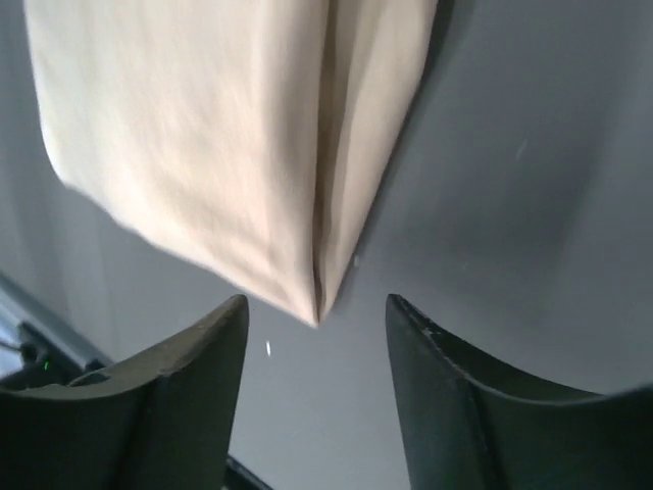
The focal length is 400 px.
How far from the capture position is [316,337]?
211 millimetres

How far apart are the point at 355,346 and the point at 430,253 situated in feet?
0.214

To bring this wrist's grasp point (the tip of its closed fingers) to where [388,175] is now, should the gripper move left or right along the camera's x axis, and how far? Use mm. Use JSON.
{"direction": "right", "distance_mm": 28}

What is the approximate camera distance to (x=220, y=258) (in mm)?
208

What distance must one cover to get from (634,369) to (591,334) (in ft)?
0.052

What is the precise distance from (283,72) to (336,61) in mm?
21

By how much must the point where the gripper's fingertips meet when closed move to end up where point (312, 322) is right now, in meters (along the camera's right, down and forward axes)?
(-0.003, 0.016, 0.046)

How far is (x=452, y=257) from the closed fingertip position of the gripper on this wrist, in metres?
0.055

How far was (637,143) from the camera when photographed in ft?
0.369

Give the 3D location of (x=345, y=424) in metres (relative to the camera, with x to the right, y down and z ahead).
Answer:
(0.010, 0.096, 0.217)

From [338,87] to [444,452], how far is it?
5.15 inches

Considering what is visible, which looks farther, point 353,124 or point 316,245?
point 316,245

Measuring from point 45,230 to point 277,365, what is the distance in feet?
0.970

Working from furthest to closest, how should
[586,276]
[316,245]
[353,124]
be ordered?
[316,245], [353,124], [586,276]

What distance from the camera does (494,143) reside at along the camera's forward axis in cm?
13.4

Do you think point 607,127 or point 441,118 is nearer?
point 607,127

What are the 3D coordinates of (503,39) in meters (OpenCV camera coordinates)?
(0.055, -0.065, 0.124)

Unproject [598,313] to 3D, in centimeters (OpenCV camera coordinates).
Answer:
(9.0, 2.2, 13.1)

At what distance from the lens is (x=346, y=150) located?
0.163m

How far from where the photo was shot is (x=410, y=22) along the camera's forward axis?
13.5cm

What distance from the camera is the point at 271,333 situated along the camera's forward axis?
230mm

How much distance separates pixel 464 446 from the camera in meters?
0.069

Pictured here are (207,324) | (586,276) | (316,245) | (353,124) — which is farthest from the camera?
(316,245)

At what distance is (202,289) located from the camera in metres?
0.258

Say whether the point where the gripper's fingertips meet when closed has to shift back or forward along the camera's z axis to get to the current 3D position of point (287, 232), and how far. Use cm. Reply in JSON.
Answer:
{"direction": "forward", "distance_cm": 2.9}

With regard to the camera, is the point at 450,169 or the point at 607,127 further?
the point at 450,169

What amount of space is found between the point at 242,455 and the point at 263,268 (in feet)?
0.573
